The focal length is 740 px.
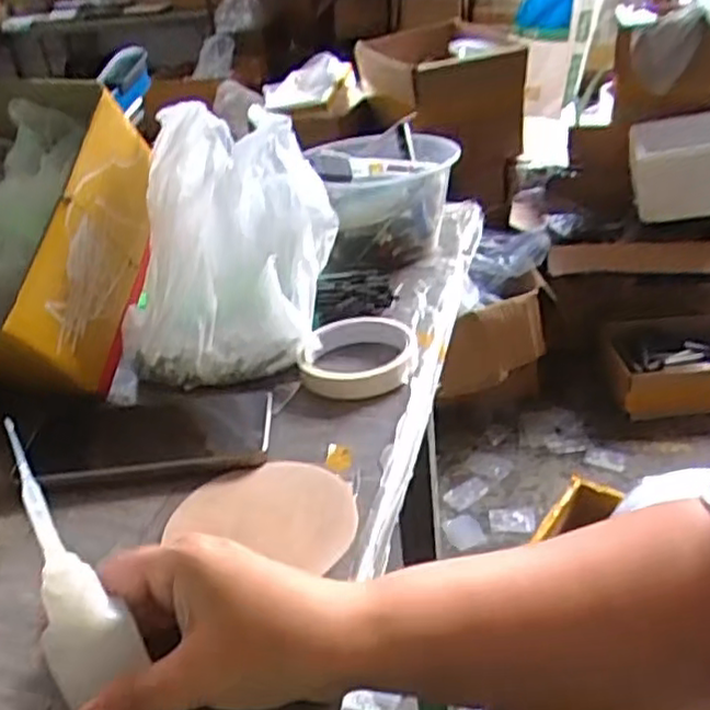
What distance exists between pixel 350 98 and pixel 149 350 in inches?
47.30

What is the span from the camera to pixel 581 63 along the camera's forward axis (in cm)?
187.5

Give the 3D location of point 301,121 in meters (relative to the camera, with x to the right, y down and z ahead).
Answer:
(-0.113, -0.498, 1.573)

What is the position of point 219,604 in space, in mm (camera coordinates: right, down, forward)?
(-53, 98, 290)

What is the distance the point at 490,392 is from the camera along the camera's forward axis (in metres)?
1.467

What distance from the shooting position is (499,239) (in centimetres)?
155.7

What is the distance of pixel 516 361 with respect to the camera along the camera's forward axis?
1.483 meters

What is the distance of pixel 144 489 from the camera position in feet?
1.479

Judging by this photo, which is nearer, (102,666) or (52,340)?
(102,666)

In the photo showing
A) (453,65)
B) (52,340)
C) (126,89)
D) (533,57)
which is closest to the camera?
(52,340)

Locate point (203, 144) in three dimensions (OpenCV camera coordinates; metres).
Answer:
(-0.105, -0.146, 0.510)

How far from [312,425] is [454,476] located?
1.081m

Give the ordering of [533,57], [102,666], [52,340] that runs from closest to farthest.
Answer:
[102,666]
[52,340]
[533,57]

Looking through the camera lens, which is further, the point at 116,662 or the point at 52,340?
the point at 52,340

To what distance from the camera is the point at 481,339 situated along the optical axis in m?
1.438

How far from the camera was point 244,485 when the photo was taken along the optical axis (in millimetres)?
439

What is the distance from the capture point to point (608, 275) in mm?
1506

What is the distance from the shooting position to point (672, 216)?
1444mm

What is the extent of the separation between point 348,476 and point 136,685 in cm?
18.3

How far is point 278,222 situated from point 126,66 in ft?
0.896

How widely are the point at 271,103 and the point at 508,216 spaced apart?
601 millimetres

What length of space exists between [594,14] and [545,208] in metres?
0.614

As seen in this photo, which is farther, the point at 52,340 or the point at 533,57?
the point at 533,57
